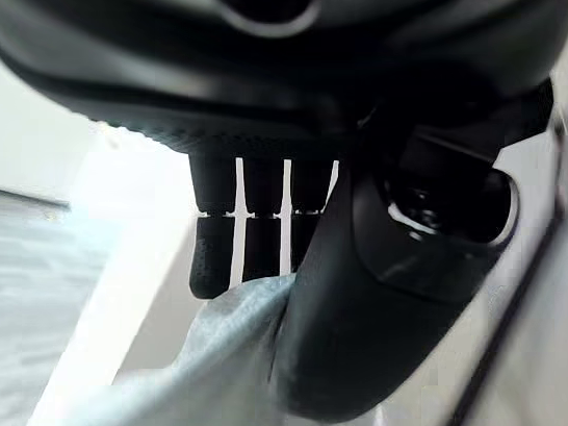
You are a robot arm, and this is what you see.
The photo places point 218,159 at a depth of 4.8 inches.
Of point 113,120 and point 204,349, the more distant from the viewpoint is point 204,349.
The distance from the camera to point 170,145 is 3.3 inches.
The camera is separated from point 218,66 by 2.1 inches.
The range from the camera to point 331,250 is 2.8 inches.
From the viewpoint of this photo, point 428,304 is 2.4 inches away.
